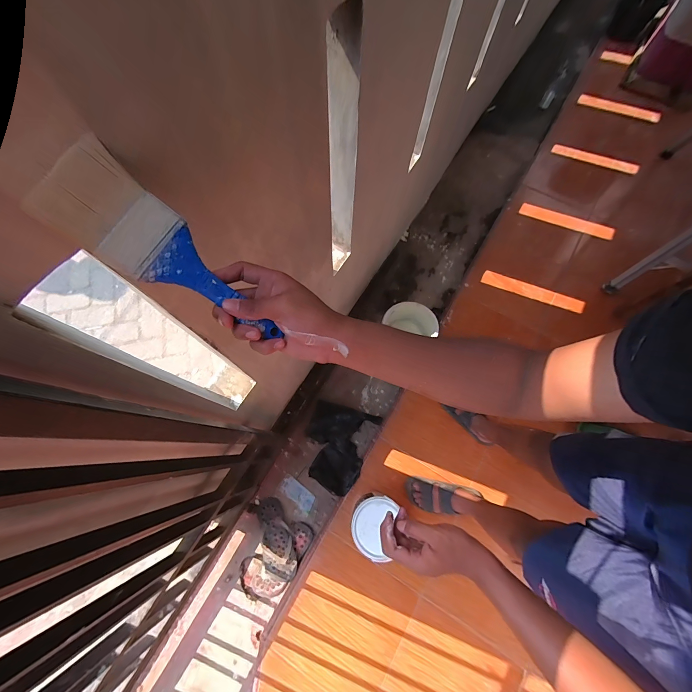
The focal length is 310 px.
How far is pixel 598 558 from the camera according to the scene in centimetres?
51.2

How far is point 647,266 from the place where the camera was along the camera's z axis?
1365mm

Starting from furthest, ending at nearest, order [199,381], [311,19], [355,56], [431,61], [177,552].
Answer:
[199,381] → [431,61] → [177,552] → [355,56] → [311,19]

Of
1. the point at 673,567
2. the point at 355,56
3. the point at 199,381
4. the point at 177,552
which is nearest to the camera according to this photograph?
the point at 673,567

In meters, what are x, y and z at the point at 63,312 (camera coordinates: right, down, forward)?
(-1.310, -0.154, 1.428)

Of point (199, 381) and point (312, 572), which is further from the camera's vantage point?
point (199, 381)

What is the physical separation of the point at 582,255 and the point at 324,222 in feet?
5.326

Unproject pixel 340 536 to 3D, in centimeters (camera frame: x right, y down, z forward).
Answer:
(-2.2, 71.3, 115.6)

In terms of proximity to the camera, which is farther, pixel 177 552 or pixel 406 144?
pixel 406 144

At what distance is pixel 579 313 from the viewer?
147.8 centimetres

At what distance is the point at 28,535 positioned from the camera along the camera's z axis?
40.2 centimetres

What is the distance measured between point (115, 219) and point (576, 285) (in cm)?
197.5

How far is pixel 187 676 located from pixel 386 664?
682 mm

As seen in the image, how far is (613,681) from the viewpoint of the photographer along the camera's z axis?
32.7 centimetres

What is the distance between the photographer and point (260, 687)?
1.014 metres

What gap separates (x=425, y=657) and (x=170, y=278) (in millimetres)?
1393

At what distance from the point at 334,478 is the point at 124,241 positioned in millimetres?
1106

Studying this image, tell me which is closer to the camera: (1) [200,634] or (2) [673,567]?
(2) [673,567]

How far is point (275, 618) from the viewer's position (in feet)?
3.550

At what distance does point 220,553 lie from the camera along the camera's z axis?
1.161 meters

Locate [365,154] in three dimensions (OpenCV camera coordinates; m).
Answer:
(0.098, -0.974, 1.565)

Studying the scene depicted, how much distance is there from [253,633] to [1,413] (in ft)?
4.372

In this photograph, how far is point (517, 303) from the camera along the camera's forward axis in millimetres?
1461
